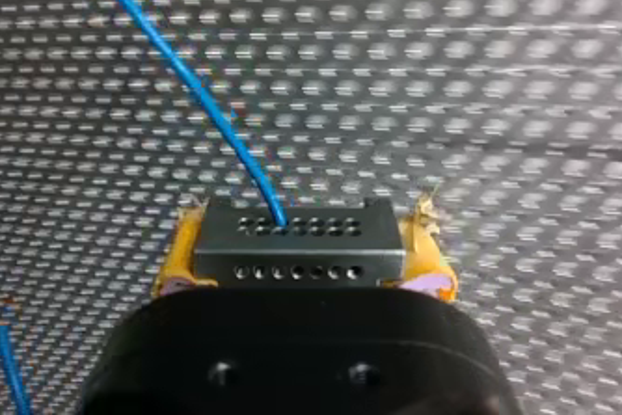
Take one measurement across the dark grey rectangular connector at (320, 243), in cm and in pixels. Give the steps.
True span ~ 4.3 cm
Edges: (196, 243), (401, 243)
Apparent span = 401 - 196 = 205 px
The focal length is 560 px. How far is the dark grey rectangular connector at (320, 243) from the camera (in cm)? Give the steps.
Distance = focal length * true span / apparent span = 560 * 4.3 / 205 = 11.7 cm
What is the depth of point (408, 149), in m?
0.32
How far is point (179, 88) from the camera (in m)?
0.36
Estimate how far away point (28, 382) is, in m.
0.55
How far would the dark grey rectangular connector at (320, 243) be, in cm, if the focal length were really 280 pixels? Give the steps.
Distance = focal length * true span / apparent span = 280 * 4.3 / 205 = 5.9 cm
